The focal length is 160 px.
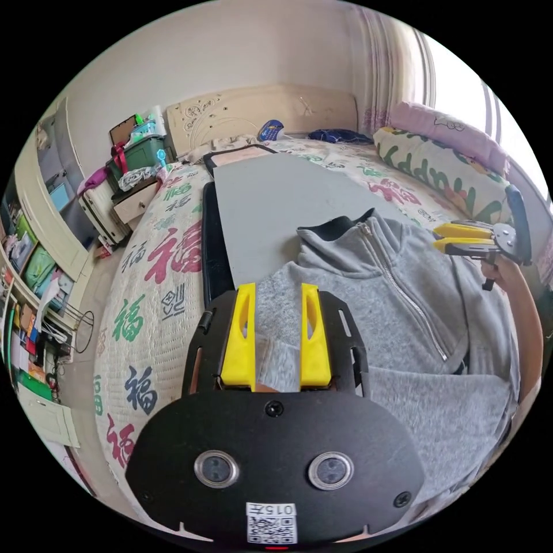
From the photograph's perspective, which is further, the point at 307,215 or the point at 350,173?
the point at 350,173

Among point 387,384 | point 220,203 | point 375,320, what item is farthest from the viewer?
point 220,203

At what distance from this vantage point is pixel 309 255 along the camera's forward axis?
309 mm

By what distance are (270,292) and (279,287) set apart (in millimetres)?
18

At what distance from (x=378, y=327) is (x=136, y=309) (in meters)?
0.529

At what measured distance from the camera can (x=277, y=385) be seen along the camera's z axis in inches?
7.60

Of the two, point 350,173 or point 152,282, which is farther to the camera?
point 350,173

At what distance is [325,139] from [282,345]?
2.166m

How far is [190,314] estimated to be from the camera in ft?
0.927

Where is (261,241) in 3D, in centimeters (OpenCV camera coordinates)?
(-4.2, -9.5, 36.9)

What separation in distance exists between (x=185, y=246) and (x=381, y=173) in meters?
1.091

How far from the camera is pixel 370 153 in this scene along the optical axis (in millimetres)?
1120

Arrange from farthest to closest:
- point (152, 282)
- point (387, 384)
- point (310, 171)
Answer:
point (310, 171) → point (152, 282) → point (387, 384)

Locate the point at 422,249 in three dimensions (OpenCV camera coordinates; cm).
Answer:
(35.9, -8.2, 30.7)

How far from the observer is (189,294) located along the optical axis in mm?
312

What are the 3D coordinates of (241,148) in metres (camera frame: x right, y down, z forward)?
(-0.377, -1.295, 1.230)

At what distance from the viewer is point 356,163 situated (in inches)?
32.62

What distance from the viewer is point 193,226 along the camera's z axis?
0.482 m

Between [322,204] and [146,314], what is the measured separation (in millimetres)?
571

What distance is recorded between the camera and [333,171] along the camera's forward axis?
0.677m

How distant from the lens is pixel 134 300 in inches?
12.82

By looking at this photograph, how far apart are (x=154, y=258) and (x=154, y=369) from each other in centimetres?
34.4

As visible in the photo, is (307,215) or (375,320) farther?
(307,215)
